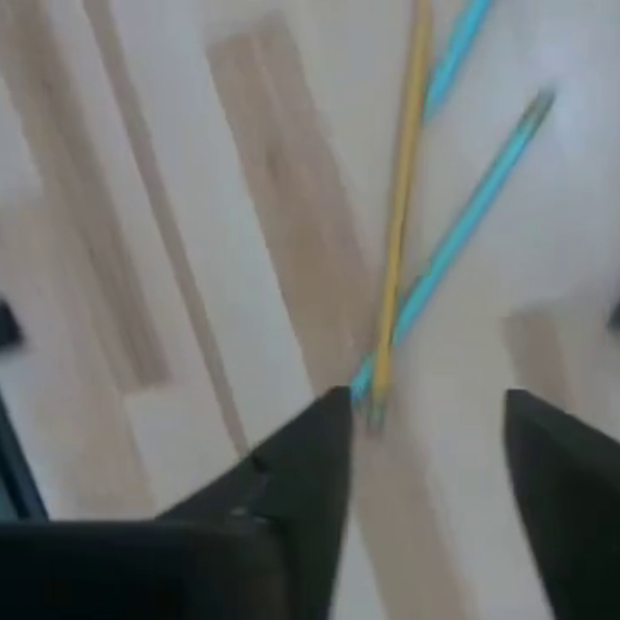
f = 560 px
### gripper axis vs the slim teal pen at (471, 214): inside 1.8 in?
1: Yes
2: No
1

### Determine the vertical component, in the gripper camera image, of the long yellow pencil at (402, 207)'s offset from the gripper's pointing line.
Up by 0.6 in

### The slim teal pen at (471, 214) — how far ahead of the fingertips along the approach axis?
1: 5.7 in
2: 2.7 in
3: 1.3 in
1

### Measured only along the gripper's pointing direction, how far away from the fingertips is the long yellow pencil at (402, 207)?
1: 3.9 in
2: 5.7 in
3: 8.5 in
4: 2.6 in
2

